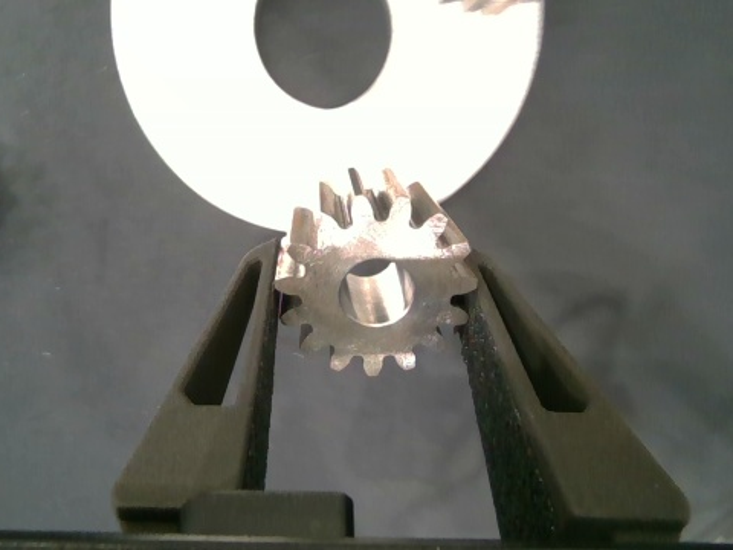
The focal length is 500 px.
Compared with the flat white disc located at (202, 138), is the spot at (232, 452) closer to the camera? Yes
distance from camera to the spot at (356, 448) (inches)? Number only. 8.3
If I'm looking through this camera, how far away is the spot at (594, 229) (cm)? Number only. 19.6
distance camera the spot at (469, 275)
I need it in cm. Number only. 10.3
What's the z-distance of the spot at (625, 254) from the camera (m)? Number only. 0.200
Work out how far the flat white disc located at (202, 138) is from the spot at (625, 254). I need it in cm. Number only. 16.5
